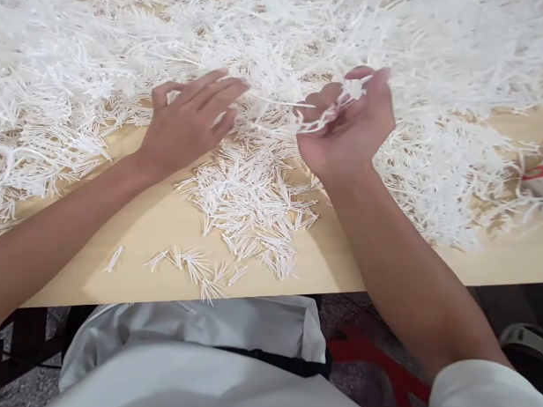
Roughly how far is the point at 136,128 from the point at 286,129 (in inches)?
7.48

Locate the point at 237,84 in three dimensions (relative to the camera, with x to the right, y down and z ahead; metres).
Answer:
(-0.029, -0.148, 0.247)

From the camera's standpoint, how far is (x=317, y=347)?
0.447 m

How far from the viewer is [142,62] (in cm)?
25.4

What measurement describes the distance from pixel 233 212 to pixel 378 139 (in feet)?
0.554

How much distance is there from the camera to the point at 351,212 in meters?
0.327

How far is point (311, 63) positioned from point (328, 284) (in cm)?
36.0

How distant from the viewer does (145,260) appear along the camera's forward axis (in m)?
0.292

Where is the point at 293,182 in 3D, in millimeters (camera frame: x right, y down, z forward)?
(24, -36, 360)

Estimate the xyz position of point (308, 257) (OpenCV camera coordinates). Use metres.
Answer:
(0.034, 0.075, 0.356)

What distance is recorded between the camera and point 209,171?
321mm

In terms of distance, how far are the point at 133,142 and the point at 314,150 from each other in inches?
8.21

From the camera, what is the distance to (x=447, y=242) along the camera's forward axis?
415 mm

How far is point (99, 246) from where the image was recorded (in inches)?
10.80

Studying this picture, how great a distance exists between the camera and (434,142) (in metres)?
0.404

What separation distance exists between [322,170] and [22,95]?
0.298 meters

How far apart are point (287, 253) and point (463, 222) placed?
22.1 cm

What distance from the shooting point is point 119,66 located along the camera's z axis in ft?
0.769
